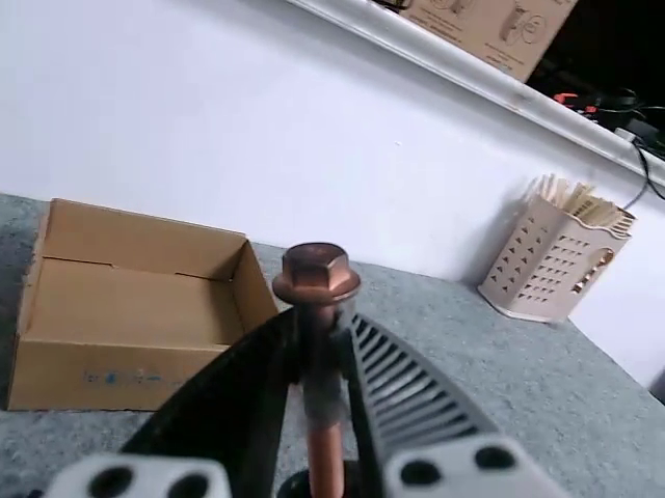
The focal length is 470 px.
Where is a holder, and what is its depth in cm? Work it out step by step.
Location: (551, 259)
Edge pixels: (520, 318), (580, 219)
Span in pixels = sqrt((580 - 520)^2 + (318 - 219)^2) = 116 px
Physical span ≈ 15.6 cm
Distance = focal length * physical span / span in pixels = 470 * 15.6 / 116 = 63.2 cm
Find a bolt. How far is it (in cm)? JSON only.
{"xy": [318, 274], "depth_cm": 10.4}
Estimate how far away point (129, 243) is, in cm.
37.0
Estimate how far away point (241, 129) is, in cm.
45.1
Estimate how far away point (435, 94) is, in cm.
50.9
